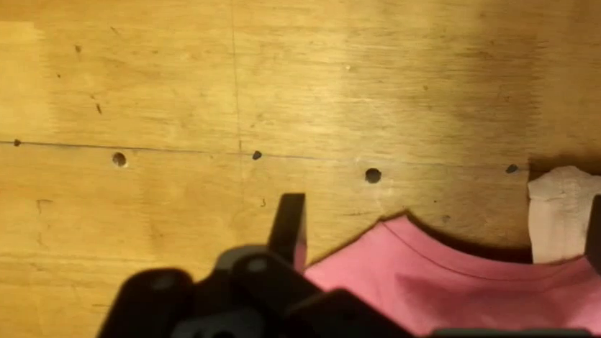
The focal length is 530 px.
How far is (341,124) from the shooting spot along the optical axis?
0.30 meters

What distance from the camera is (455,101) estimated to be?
0.28m

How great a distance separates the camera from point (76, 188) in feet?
1.19

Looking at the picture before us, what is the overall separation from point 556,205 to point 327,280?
143 millimetres

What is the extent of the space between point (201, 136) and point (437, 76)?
0.477ft

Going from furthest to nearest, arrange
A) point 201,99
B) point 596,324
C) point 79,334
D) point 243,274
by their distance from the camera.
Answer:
1. point 79,334
2. point 201,99
3. point 596,324
4. point 243,274

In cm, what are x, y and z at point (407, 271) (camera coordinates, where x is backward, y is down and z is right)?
(-32.0, 6.2, 6.5)

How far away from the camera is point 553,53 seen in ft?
0.85

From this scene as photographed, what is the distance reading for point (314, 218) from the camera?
1.070 ft

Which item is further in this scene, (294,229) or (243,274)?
(294,229)

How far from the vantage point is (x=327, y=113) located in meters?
0.30

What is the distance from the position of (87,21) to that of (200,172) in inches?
4.37

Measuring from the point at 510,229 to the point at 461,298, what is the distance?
53 millimetres

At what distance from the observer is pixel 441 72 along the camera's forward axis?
0.914 ft

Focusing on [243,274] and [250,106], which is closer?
[243,274]

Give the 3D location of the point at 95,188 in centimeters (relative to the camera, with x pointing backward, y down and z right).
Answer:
(-35.8, 1.2, -13.2)

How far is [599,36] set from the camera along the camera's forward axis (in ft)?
0.83

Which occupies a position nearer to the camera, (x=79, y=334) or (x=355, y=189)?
(x=355, y=189)

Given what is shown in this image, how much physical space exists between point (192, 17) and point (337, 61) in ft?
0.29

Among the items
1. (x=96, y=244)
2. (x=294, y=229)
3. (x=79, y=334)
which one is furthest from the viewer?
(x=79, y=334)

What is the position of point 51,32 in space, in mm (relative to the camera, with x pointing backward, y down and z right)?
(-330, -83, -149)

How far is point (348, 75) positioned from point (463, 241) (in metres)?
0.12

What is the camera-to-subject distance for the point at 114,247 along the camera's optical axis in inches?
14.52
